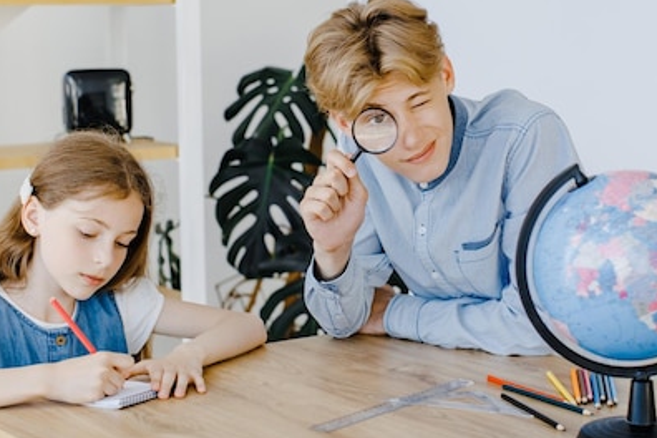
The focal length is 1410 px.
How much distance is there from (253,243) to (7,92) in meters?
0.74

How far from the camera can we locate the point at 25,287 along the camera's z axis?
2096 mm

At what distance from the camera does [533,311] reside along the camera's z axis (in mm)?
1609

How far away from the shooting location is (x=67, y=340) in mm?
2090

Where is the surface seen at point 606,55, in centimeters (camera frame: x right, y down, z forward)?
(56, -33, 282)

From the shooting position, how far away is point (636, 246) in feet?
4.84

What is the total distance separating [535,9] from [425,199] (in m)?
0.97

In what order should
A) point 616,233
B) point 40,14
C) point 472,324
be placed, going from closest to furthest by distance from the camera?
1. point 616,233
2. point 472,324
3. point 40,14

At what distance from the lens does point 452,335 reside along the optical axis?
206cm

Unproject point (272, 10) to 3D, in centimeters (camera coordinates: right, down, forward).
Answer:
(-17, -62, 420)

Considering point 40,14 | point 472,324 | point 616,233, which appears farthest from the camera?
point 40,14

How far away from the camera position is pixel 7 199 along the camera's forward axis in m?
3.62

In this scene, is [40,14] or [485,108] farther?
[40,14]

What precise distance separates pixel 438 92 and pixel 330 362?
0.42m

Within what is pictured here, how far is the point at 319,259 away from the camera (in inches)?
82.9

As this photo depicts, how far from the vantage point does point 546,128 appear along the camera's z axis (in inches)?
82.8

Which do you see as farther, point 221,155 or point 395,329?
point 221,155

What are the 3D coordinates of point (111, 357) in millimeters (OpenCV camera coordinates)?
(-282, 181, 1847)

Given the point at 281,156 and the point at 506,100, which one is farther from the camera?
the point at 281,156

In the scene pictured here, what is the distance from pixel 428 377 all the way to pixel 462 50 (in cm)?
141

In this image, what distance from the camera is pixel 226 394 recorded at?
1856mm

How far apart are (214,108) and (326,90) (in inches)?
85.6

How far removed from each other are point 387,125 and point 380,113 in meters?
0.02
